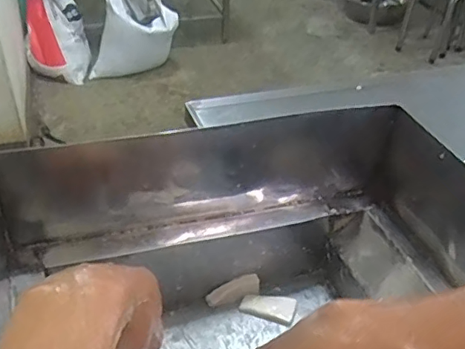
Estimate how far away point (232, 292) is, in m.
0.52
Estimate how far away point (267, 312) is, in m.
0.51
